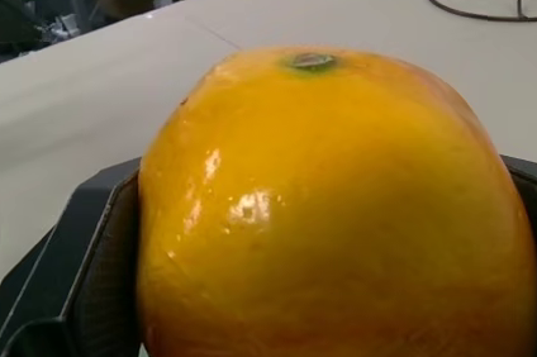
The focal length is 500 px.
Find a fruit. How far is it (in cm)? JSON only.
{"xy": [338, 294], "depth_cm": 6.2}
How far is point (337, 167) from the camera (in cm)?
6.2
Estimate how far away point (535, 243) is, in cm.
7.0
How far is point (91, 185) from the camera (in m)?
0.077
